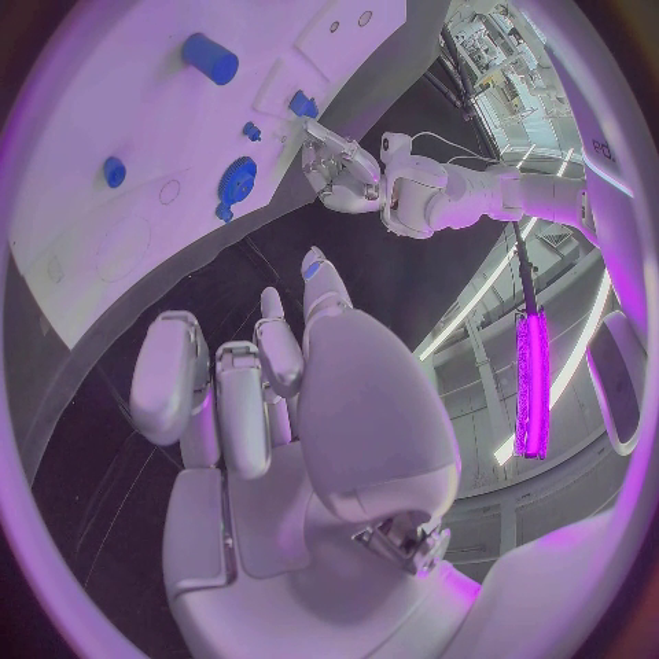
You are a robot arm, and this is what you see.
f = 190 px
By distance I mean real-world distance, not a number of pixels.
From point (240, 227) to point (194, 247) it is 13 centimetres.
The distance between the lens and point (232, 286) is 78 centimetres.
Point (243, 217) is at a depth of 32 centimetres.
